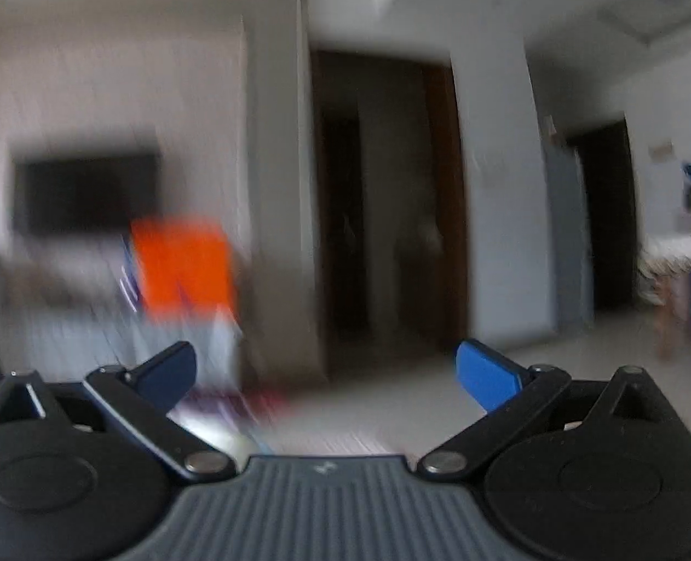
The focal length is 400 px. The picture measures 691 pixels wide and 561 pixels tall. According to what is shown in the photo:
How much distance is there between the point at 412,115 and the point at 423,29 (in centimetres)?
127.6

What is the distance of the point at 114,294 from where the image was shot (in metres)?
1.933

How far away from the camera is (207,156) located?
6.736 feet

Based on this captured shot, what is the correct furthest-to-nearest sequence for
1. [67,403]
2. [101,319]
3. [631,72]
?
[631,72], [101,319], [67,403]

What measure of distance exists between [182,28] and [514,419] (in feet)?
8.523

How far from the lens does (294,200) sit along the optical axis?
2.204 m

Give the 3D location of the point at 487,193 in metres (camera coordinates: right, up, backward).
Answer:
(0.967, 0.577, -2.604)

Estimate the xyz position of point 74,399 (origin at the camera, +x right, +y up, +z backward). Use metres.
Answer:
(-0.059, -0.028, -0.072)

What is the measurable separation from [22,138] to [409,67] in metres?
2.590

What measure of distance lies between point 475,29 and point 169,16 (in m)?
2.189

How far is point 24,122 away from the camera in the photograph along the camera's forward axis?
1678mm

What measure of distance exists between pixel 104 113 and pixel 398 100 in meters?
2.710

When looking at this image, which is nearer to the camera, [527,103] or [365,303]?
[527,103]

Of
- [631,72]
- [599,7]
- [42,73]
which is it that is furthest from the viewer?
[631,72]

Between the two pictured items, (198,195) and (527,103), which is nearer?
(198,195)

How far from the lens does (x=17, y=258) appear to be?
1.725 metres

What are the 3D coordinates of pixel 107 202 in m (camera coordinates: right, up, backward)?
(-1.241, 0.385, -1.829)

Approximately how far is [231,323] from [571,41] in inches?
135.58

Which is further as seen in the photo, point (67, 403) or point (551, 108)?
point (551, 108)

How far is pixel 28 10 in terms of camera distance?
1.571 m

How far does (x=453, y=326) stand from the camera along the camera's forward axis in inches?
107.71

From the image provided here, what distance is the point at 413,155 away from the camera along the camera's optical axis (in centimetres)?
369.8

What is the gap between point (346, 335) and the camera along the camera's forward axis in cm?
352.4
